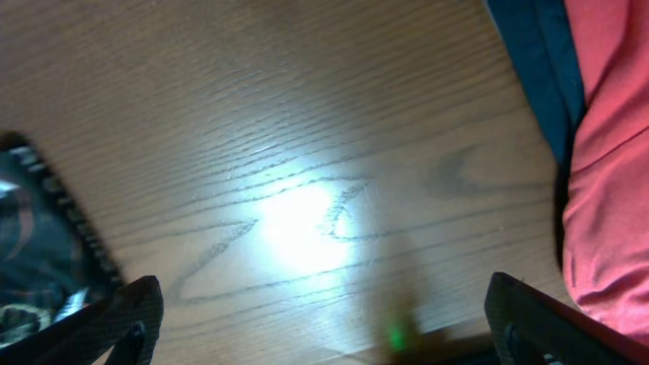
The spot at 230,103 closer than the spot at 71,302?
yes
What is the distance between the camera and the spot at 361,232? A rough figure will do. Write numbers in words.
twenty-five centimetres
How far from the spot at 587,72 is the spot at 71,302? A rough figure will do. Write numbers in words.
thirty-eight centimetres
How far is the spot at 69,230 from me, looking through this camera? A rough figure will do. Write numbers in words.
twenty-four centimetres
